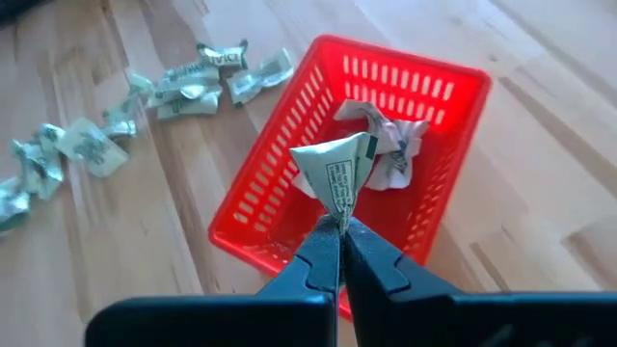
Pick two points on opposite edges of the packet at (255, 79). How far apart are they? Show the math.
Real size ≈ 6.0 cm
Edge pixels: (230, 93), (290, 62)
Size in pixels = sqrt((290 - 230)^2 + (93 - 62)^2) = 68 px
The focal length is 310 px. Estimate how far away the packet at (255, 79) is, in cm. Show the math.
Depth = focal length * real size / size in pixels = 310 * 6.0 / 68 = 27.4 cm
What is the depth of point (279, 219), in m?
0.227
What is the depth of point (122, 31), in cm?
34.7
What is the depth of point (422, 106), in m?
0.215
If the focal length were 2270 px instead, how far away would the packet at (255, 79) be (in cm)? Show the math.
Depth = focal length * real size / size in pixels = 2270 * 6.0 / 68 = 200.3 cm
